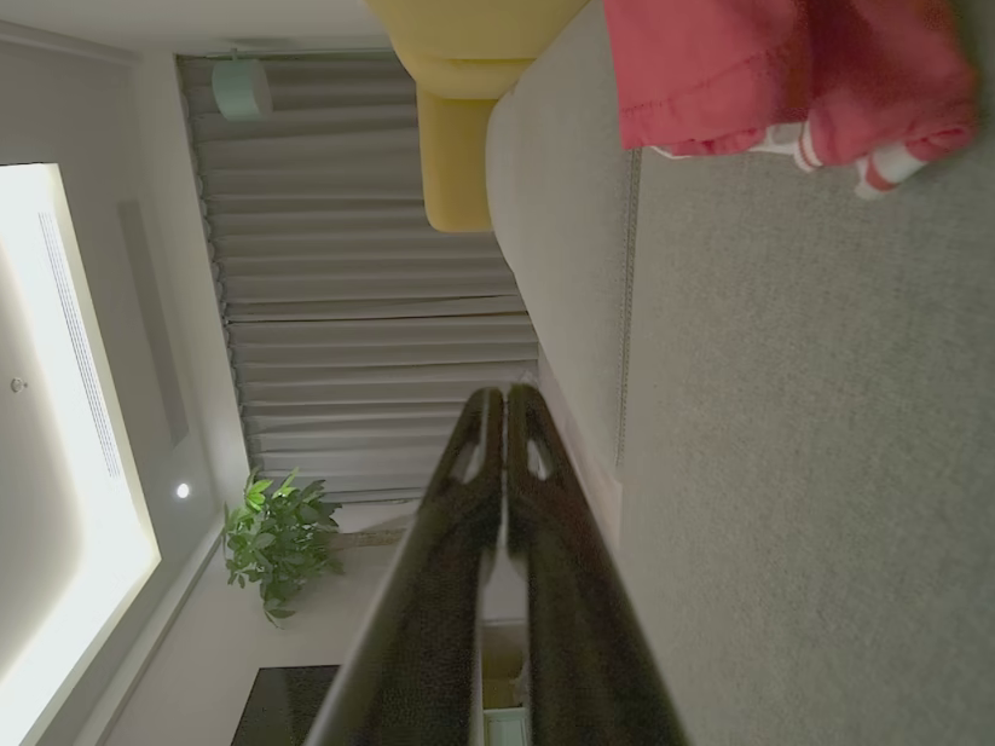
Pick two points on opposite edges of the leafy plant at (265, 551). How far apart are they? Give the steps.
True span ≈ 71.8 cm
Opposite edges: (230, 583), (324, 500)
Span in the image = √((324 − 230)² + (583 − 500)²) = 125 px
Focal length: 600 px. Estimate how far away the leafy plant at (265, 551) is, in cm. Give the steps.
Distance = focal length × true span ÷ span in the image = 600 × 71.8 ÷ 125 = 344.6 cm
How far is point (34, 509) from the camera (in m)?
2.743
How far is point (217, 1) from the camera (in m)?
2.100
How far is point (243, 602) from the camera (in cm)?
342.6
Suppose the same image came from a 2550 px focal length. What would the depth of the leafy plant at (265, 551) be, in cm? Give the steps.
Distance = focal length × true span ÷ span in the image = 2550 × 71.8 ÷ 125 = 1464.7 cm
